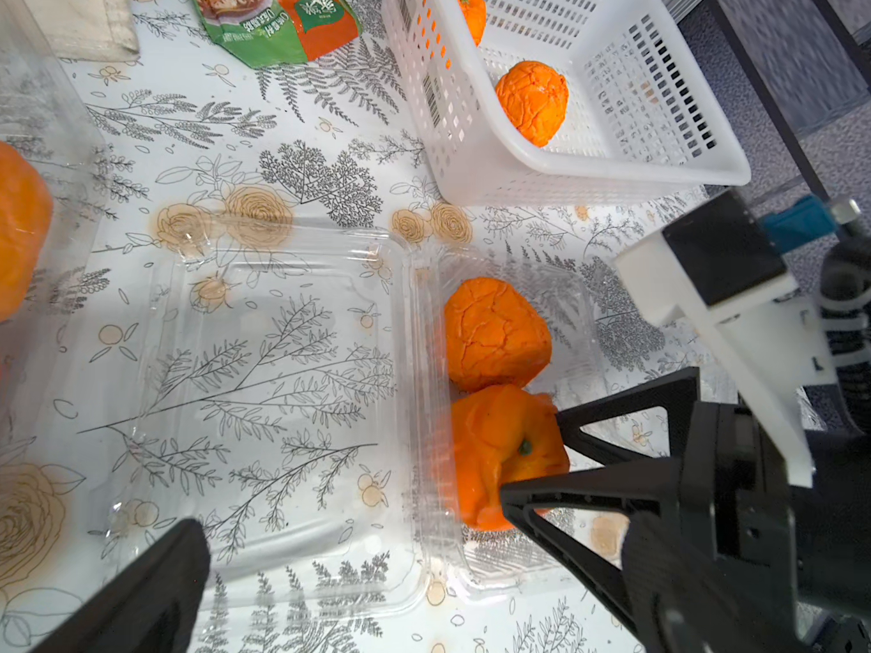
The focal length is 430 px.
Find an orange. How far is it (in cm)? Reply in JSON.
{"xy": [534, 92], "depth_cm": 34.9}
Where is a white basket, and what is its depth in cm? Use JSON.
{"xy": [644, 140], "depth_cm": 47.6}
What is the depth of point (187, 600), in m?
0.087
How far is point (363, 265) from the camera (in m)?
0.284
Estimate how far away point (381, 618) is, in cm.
21.3
